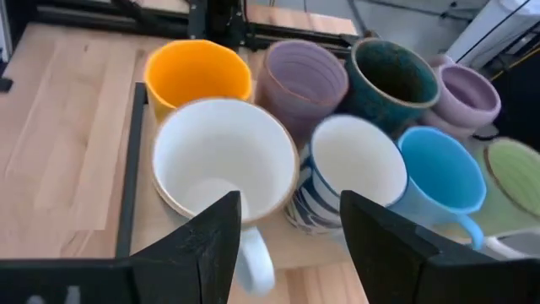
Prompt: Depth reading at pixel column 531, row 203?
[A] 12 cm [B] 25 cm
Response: [B]

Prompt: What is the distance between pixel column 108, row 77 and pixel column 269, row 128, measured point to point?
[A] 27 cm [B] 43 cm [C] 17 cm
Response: [B]

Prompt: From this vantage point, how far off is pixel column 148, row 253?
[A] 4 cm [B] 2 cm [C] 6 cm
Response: [C]

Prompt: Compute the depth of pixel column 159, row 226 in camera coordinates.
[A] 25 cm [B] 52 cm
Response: [A]

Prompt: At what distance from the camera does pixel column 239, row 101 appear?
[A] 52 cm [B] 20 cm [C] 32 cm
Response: [B]

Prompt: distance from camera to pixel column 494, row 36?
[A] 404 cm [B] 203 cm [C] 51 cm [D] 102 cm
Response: [B]

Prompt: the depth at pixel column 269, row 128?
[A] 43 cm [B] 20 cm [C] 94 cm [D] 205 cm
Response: [B]

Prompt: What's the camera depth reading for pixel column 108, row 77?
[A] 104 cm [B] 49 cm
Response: [B]

